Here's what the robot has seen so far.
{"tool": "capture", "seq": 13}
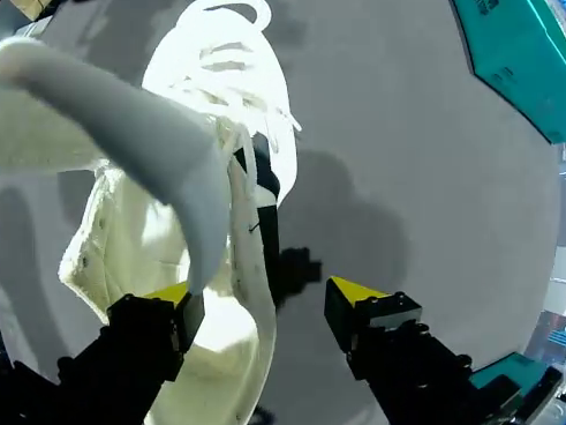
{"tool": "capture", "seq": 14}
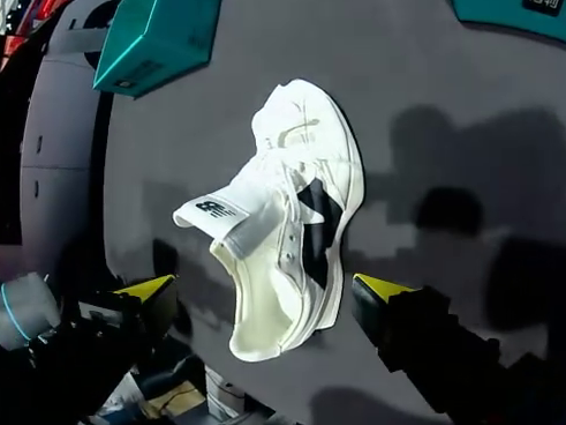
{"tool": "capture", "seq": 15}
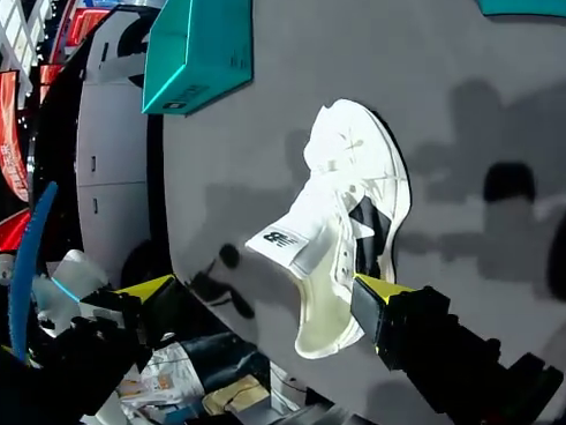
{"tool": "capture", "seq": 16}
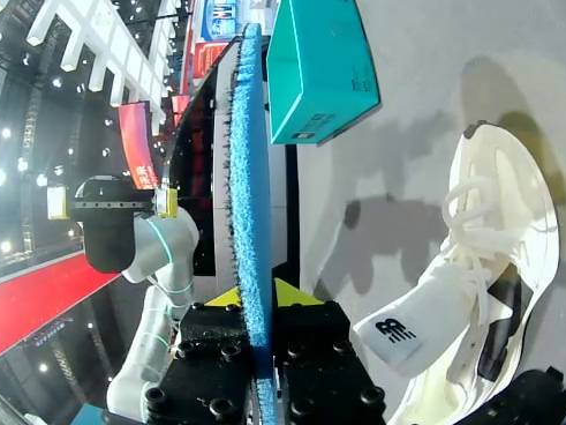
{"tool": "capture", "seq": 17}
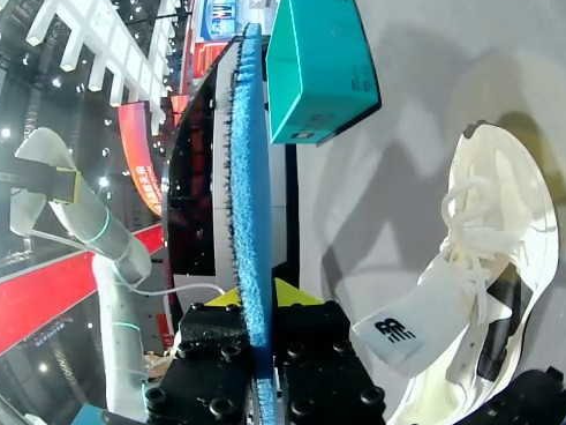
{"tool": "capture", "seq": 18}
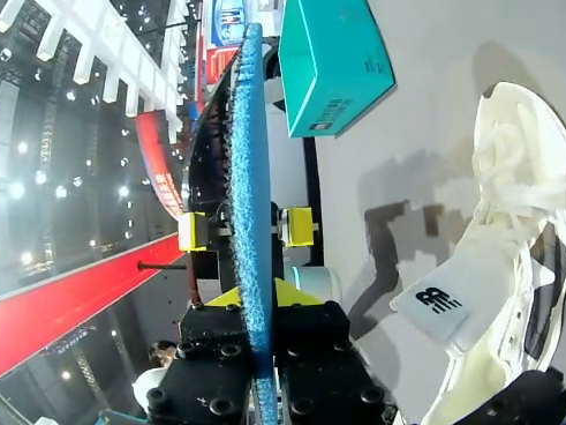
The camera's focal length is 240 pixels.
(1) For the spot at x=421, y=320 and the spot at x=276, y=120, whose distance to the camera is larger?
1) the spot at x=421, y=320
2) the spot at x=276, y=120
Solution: 2
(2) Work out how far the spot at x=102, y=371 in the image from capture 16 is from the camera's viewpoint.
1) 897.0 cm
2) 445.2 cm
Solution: 2
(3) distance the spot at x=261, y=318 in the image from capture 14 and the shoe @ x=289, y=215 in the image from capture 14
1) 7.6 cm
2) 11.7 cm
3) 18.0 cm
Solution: 2
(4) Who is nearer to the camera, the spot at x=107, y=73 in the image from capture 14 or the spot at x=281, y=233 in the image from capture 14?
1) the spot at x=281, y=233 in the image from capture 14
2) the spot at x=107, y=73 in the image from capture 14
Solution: 1
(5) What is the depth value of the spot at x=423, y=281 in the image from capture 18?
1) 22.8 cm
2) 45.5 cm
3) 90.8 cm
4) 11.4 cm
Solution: 4
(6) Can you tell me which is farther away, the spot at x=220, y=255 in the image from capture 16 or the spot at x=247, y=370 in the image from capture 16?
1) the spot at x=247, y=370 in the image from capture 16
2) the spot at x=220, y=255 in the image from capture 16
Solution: 2
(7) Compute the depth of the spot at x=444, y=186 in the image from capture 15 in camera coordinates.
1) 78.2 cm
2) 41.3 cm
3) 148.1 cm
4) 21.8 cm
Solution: 4
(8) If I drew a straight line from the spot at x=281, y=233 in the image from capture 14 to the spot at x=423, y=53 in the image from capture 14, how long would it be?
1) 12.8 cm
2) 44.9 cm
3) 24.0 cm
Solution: 3
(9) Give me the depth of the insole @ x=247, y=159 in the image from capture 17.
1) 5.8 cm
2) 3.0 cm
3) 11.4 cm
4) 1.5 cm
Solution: 1
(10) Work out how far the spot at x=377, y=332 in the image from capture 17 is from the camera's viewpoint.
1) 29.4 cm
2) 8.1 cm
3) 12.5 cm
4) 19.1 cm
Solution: 3
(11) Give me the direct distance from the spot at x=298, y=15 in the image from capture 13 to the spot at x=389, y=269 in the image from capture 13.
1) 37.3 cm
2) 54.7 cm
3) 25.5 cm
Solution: 3
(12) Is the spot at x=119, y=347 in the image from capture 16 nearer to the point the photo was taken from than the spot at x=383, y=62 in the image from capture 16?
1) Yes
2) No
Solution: 2
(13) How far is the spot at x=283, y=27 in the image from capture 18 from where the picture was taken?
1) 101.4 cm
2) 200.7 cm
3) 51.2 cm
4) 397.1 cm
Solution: 3
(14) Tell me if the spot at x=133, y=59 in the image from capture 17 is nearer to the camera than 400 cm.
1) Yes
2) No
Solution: 2
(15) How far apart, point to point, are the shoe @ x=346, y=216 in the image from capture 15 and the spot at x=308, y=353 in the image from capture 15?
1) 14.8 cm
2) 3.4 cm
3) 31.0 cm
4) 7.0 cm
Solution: 1
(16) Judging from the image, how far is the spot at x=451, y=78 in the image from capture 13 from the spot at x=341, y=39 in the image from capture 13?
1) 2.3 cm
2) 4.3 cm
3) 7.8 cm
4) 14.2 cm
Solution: 4
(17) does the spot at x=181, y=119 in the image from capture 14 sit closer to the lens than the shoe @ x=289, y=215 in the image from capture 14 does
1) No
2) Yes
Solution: 1
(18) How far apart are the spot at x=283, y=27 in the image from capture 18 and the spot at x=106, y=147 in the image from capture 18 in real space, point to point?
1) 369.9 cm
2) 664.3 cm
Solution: 2
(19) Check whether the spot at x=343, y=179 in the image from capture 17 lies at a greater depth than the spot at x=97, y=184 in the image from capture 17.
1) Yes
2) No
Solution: 2
